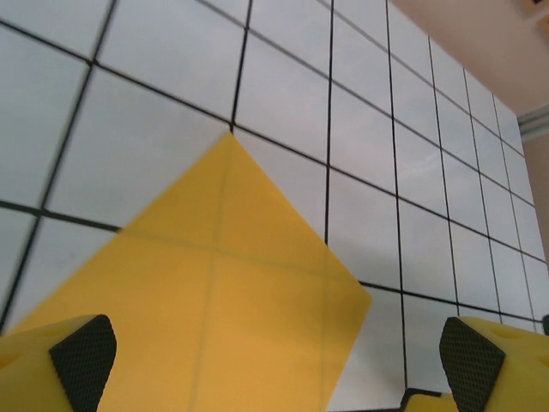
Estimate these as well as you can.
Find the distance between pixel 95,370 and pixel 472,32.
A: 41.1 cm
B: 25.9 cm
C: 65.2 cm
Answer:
C
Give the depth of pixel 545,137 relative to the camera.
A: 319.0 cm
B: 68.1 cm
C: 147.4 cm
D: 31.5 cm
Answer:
B
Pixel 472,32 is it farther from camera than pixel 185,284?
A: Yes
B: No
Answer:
A
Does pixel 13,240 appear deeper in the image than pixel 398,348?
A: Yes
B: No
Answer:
B
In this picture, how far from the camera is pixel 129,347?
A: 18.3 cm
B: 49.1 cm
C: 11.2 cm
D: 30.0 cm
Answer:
A
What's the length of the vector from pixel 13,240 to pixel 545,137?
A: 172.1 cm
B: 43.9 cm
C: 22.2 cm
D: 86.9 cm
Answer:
D
